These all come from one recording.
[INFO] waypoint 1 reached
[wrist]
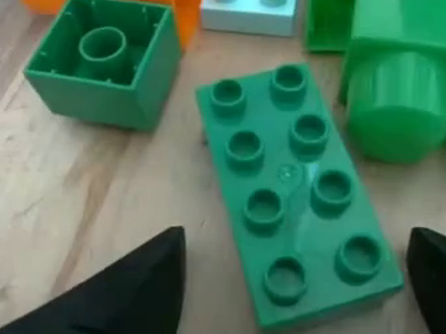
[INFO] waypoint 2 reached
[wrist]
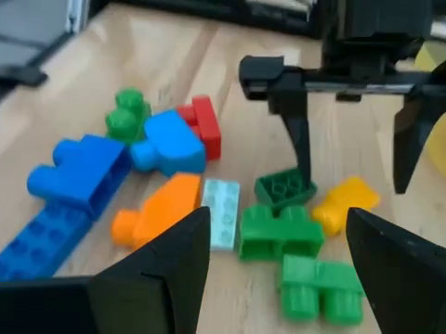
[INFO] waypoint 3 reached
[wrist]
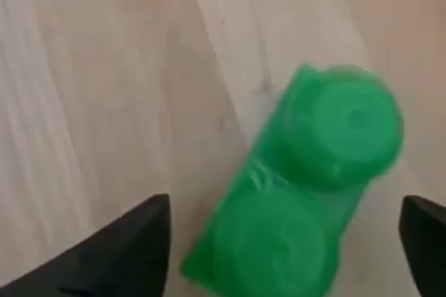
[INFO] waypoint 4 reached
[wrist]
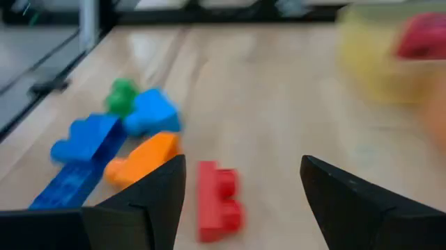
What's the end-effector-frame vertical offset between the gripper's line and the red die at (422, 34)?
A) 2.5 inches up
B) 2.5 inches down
A
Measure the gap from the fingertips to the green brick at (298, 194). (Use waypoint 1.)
0.6 inches
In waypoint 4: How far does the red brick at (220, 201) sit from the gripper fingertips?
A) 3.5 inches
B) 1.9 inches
A
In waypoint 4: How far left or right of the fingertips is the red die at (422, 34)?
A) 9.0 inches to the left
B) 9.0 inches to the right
B
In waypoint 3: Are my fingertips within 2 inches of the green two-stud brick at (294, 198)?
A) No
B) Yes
B
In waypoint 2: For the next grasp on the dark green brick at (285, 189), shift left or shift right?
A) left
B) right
B
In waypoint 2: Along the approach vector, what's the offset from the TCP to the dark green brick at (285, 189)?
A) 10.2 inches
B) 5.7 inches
B
